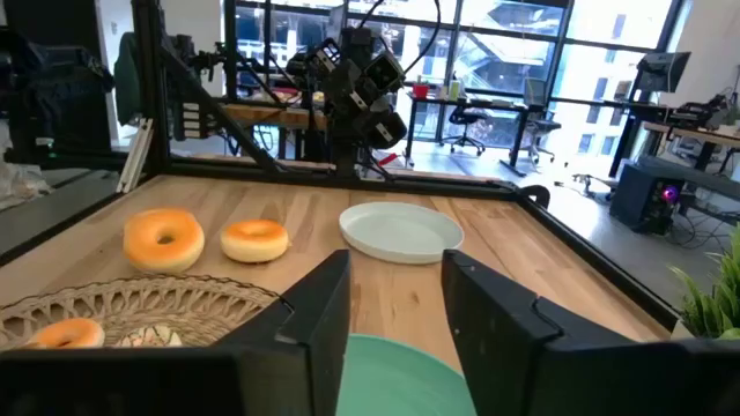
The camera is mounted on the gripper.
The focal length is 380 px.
What's the horizontal offset of the small pale donut at pixel (75, 333) from the tool tip in this view? [mm] Roughly is fine. Answer: 234 mm to the left
Would moving the gripper 250 mm in its pointing direction leave it still before the small pale donut at pixel (75, 333)? Return a boolean. Answer: false
